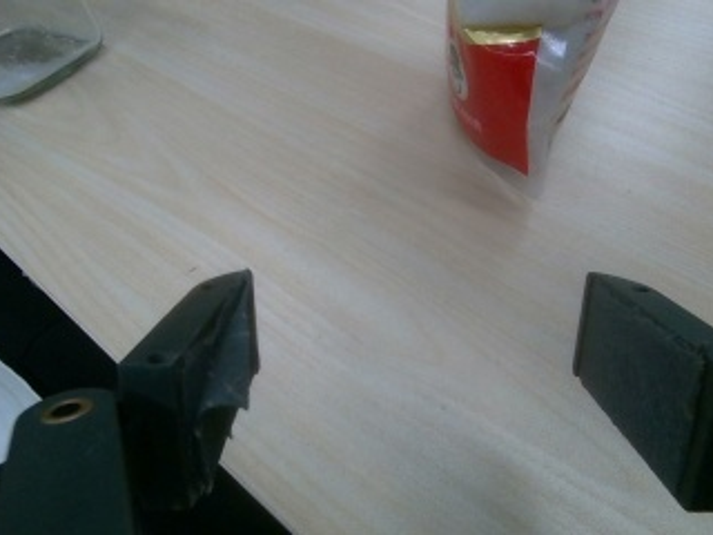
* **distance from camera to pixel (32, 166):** 228 mm.
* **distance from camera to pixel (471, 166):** 202 mm.
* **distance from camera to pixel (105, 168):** 222 mm.
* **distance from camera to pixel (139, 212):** 203 mm.
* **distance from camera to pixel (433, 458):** 133 mm.
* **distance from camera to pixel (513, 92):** 156 mm.
